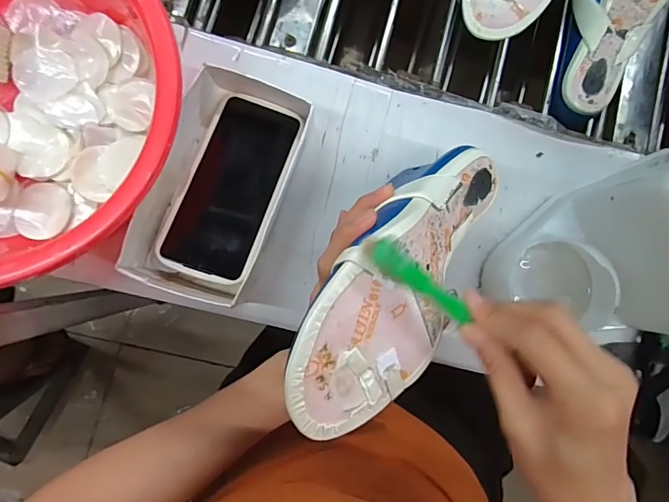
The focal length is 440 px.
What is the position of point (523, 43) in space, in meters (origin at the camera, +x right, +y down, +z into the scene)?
(0.321, -0.352, 0.686)

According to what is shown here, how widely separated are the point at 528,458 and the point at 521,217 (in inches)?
10.11

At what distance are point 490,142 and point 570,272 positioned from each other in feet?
0.49

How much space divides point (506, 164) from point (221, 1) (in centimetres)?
57.3

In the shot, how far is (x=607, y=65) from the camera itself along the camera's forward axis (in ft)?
1.42

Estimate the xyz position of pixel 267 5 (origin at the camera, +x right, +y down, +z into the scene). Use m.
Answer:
(-0.072, -0.270, 0.470)

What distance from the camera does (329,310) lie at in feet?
0.78

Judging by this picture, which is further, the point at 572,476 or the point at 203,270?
the point at 203,270

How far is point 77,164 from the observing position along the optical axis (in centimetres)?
39.8

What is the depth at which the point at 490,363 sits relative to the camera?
0.24 metres

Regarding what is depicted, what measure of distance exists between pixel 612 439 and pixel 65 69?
48.8 cm

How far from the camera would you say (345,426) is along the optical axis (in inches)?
10.20

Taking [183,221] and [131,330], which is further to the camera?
[131,330]

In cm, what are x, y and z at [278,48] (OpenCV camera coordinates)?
(-5.8, -21.5, 45.7)

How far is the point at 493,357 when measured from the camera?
238mm

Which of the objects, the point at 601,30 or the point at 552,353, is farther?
the point at 601,30

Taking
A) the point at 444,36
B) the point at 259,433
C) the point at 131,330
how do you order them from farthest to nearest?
the point at 131,330
the point at 444,36
the point at 259,433

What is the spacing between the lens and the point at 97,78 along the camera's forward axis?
0.40 metres

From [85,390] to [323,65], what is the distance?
1126 mm

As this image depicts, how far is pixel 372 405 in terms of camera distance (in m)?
0.26

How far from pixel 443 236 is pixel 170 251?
0.23 metres

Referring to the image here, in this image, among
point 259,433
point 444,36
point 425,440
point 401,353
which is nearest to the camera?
point 401,353

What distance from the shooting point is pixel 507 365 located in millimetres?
231
